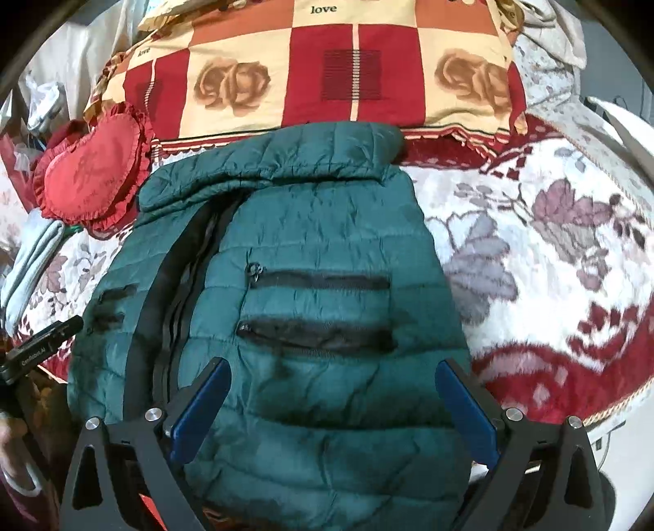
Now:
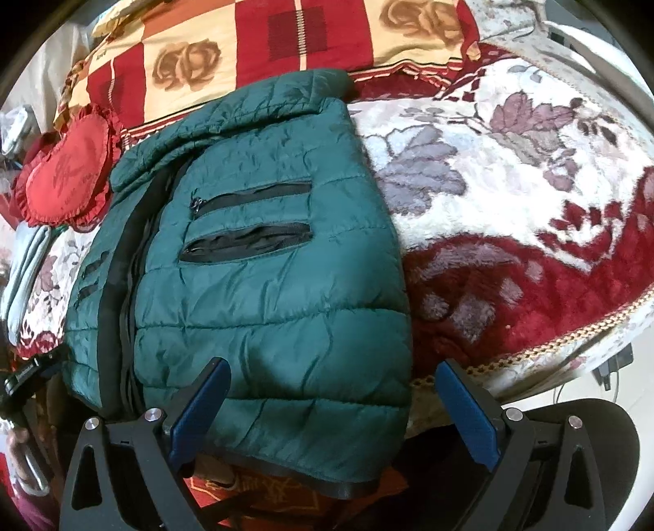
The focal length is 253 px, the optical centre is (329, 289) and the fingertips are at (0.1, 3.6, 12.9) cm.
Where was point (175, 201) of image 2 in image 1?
[224, 256]
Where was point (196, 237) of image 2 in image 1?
[257, 314]
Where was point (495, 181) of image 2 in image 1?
[540, 284]
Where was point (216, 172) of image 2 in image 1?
[275, 234]
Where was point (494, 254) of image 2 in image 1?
[534, 362]
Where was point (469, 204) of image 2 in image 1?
[518, 311]
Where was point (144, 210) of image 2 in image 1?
[183, 254]
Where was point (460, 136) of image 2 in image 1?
[511, 229]
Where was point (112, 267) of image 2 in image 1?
[144, 314]
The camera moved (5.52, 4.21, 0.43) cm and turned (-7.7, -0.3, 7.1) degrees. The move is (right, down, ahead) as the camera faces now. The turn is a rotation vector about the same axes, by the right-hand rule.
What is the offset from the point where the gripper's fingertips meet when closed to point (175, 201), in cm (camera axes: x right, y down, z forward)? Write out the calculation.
In image 1: (224, 256)
Lens distortion: too large to triangulate
Depth ≈ 21.1 cm
Right of the camera ≈ -15.6 cm
Down from the camera ≈ -9.0 cm
Offset = (right, down, depth) − fingertips = (-15.6, -9.0, 21.1) − (0.1, 3.6, 12.9) = (-15.7, -12.6, 8.2) cm
Is that point where the fingertips would close? no
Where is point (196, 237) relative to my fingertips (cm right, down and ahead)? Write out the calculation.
In image 1: (257, 314)
Lens distortion: too large to triangulate
Depth ≈ 17.8 cm
Right of the camera ≈ -10.6 cm
Down from the camera ≈ -4.2 cm
Offset = (right, down, depth) − fingertips = (-10.6, -4.2, 17.8) − (0.1, 3.6, 12.9) = (-10.7, -7.8, 4.9) cm
Is that point where the fingertips would close? no
